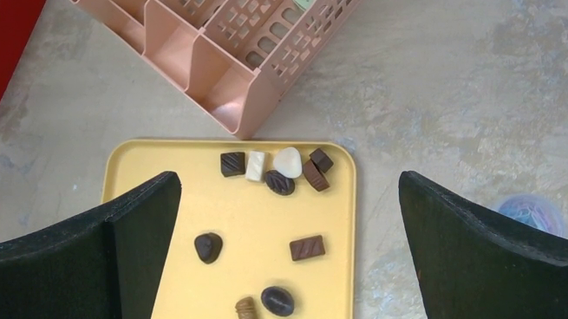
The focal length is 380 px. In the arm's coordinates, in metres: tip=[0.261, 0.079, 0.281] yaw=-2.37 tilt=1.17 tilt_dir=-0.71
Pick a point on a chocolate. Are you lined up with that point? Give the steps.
Chocolate: pixel (307, 248)
Where the gripper would land if lowered vertically: (346, 216)
Offset right in the picture ≈ -0.040 m
Offset up in the picture ≈ -0.032 m
Picture right, in the arm's axes = (cos(yaw), sin(yaw)) = (cos(-2.37), sin(-2.37)) = (-0.717, -0.697)
Picture up, in the arm's axes = (-sin(yaw), cos(yaw)) = (0.697, -0.717)
Move = offset right · picture right + offset up · picture up = -0.040 · (-0.717, -0.697) + (-0.032) · (0.697, -0.717) = (0.006, 0.051) m
Goal = tip + move = (0.261, 0.079) + (0.006, 0.051) = (0.267, 0.130) m
Distance to move = √(0.006² + 0.051²) = 0.051 m
Lined up (within 0.02 m)? 0.051 ≥ 0.02, so no
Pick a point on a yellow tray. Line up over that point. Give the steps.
Yellow tray: pixel (232, 207)
Where the gripper would land if lowered vertically: (346, 216)
Offset right in the picture ≈ -0.127 m
Offset up in the picture ≈ 0.012 m
Picture right, in the arm's axes = (cos(yaw), sin(yaw)) = (cos(-2.37), sin(-2.37)) = (-0.717, -0.697)
Picture up, in the arm's axes = (-sin(yaw), cos(yaw)) = (0.697, -0.717)
Move = offset right · picture right + offset up · picture up = -0.127 · (-0.717, -0.697) + 0.012 · (0.697, -0.717) = (0.099, 0.080) m
Goal = tip + move = (0.261, 0.079) + (0.099, 0.080) = (0.360, 0.159) m
Distance to move = √(0.099² + 0.080²) = 0.127 m
Already lined up (within 0.02 m)? 0.127 ≥ 0.02, so no
